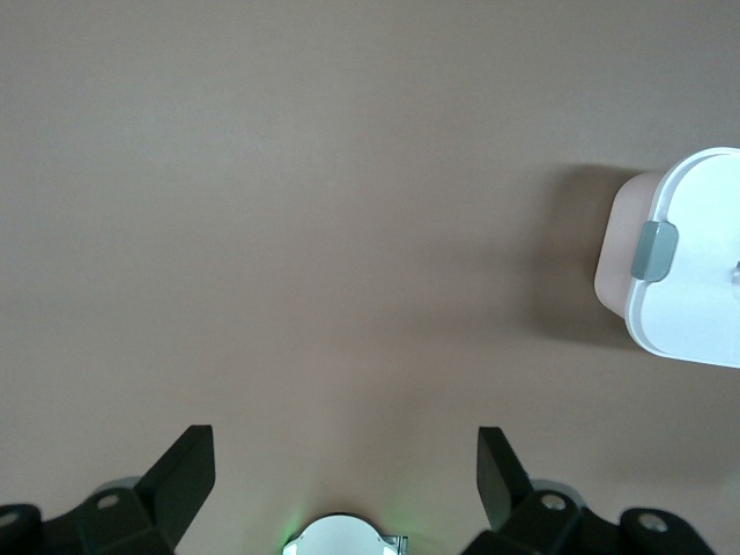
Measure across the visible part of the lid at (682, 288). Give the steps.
Real span ~ 22.4 cm
Opposite edges: (682, 161), (682, 359)
Apparent span = 359 - 161 = 198 px
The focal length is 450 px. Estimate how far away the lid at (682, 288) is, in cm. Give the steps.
Distance from the camera = focal length * real span / apparent span = 450 * 22.4 / 198 = 50.9 cm
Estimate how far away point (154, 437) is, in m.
0.695
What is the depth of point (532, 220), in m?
0.632
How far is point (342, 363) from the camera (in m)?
0.673
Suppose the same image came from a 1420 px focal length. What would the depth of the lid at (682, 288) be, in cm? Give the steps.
Distance from the camera = focal length * real span / apparent span = 1420 * 22.4 / 198 = 160.6 cm
